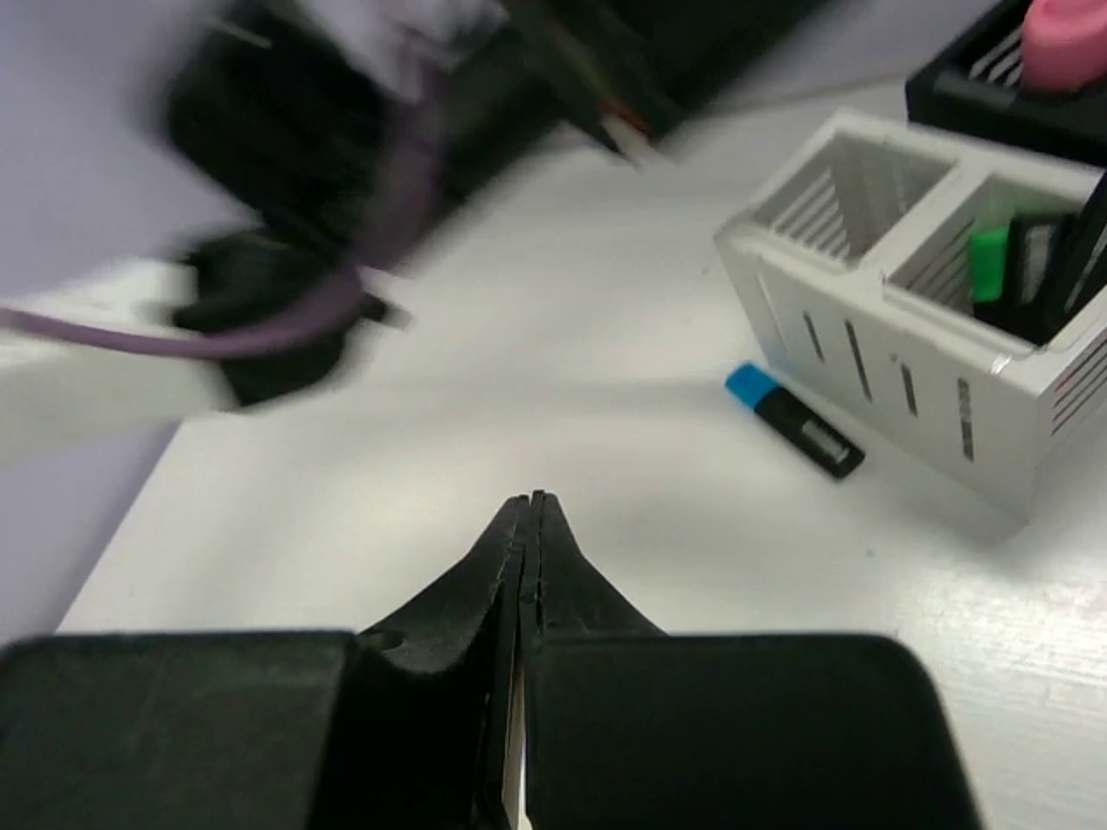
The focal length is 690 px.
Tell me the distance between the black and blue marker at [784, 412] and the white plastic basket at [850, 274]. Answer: 4.9 inches
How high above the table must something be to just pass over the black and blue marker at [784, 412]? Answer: 0.7 inches
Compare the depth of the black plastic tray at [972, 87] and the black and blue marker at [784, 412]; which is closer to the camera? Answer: The black plastic tray
